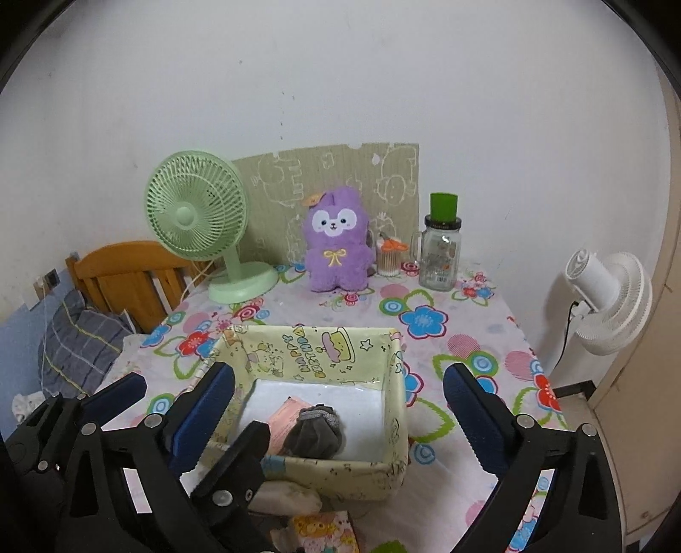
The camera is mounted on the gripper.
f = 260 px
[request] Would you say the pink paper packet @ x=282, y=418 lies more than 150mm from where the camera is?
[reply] Yes
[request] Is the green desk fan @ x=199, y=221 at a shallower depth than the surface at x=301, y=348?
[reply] No
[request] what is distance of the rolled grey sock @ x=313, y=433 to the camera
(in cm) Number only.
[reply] 22.5
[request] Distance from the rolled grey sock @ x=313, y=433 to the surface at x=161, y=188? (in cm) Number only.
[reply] 45.9
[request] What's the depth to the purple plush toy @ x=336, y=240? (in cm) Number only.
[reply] 50.6
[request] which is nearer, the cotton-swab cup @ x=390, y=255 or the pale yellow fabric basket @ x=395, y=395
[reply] pale yellow fabric basket
